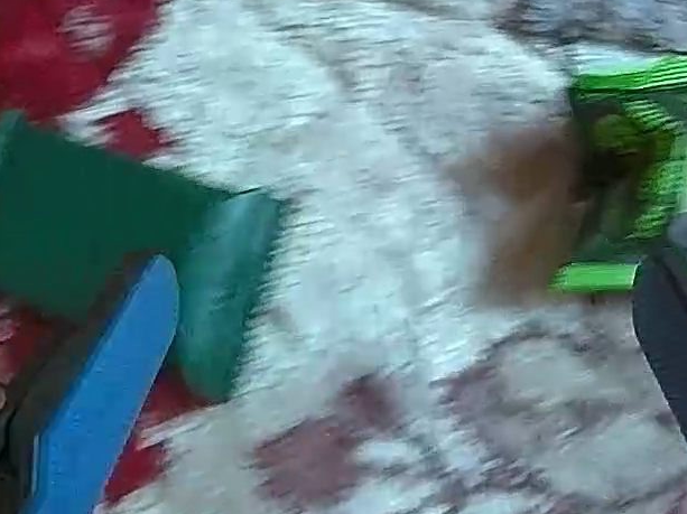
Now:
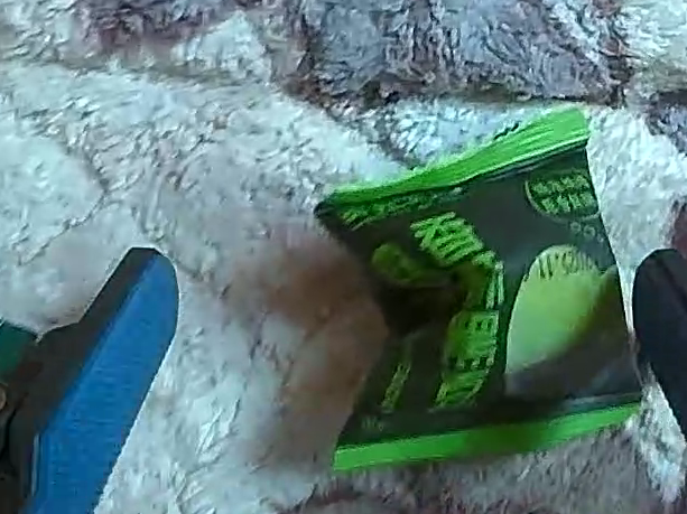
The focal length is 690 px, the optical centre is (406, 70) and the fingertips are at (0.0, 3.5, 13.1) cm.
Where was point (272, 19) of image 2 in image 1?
out of view
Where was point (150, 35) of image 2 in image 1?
out of view
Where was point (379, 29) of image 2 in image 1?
out of view
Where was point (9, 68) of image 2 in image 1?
out of view
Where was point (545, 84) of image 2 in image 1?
[675, 40]
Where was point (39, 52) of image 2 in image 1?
out of view
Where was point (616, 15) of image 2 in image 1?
out of view
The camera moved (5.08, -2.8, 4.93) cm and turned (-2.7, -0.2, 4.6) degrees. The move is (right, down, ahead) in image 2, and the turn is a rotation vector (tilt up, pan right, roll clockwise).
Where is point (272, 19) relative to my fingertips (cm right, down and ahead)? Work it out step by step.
Match in image 1: out of view, so can't triangulate
Depth ≈ 14.2 cm
Right of the camera = (x − centre x) × depth ÷ focal length = (272 − 406) × 14.2 ÷ 690 = -2.8 cm
Down from the camera = (y − centre y) × depth ÷ focal length = (19 − 70) × 14.2 ÷ 690 = -1.0 cm
From the fingertips = (right, down, depth) − fingertips = (-2.8, -1.0, 14.2) − (0.0, 3.5, 13.1) = (-2.8, -4.5, 1.1) cm
Between the fingers? no
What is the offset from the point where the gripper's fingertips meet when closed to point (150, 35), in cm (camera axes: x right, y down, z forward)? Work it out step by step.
Match in image 1: out of view, so can't triangulate
Depth ≈ 13.8 cm
Right of the camera ≈ -5.4 cm
Down from the camera ≈ -0.7 cm
From the fingertips = (right, down, depth) − fingertips = (-5.4, -0.7, 13.8) − (0.0, 3.5, 13.1) = (-5.4, -4.2, 0.7) cm
Between the fingers? no
